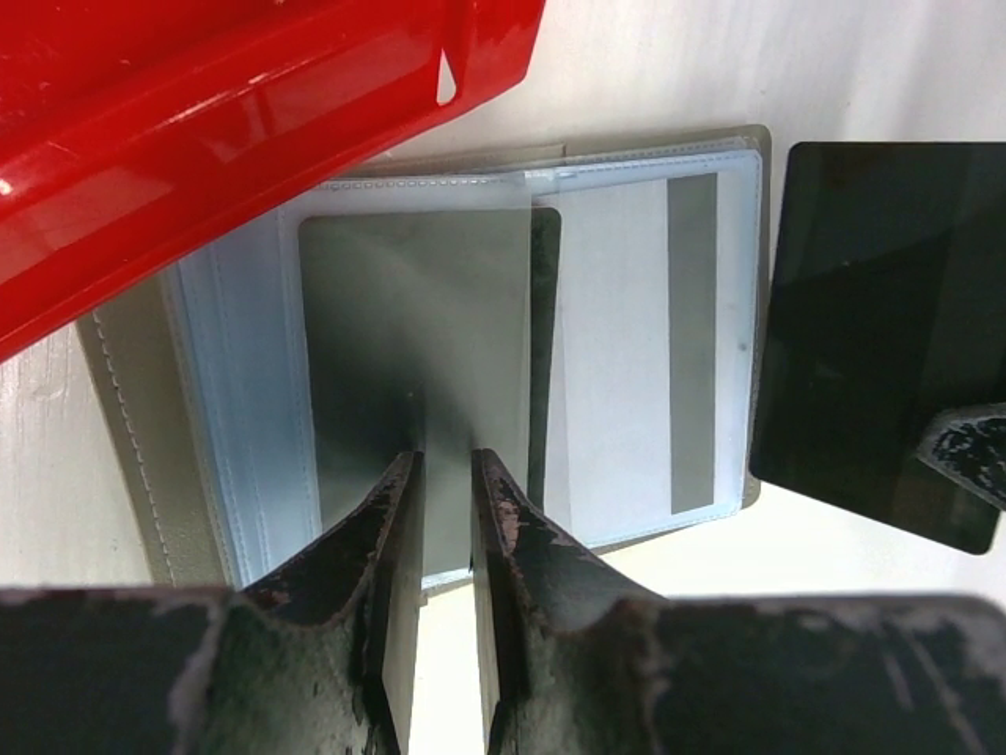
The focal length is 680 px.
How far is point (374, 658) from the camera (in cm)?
6.3
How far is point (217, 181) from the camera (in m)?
0.091
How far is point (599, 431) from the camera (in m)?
0.162
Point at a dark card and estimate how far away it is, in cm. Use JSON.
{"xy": [909, 315], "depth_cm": 14.6}
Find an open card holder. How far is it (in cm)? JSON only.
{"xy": [131, 456], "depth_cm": 12.9}
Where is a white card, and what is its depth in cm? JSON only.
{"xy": [610, 348], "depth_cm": 15.7}
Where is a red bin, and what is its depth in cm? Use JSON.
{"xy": [13, 191], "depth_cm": 7.6}
